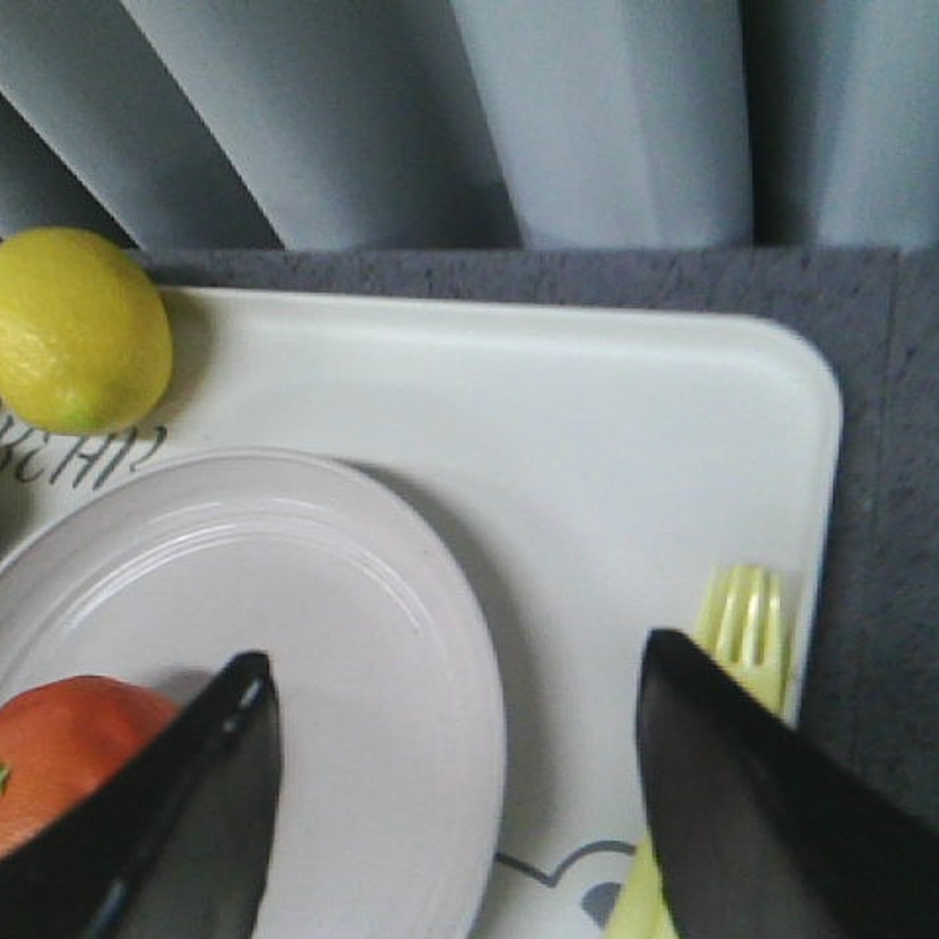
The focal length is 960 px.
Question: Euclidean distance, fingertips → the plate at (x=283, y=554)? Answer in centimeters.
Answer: 20.1 cm

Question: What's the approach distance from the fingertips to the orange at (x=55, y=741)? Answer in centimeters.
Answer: 9.5 cm

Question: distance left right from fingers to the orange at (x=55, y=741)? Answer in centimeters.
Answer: Left 9.6 cm

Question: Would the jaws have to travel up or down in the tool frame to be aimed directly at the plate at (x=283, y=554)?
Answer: Down

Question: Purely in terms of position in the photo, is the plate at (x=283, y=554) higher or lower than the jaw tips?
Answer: Higher

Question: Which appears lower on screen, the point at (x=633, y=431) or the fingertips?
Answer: The fingertips

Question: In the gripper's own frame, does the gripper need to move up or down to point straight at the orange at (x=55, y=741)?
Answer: Down

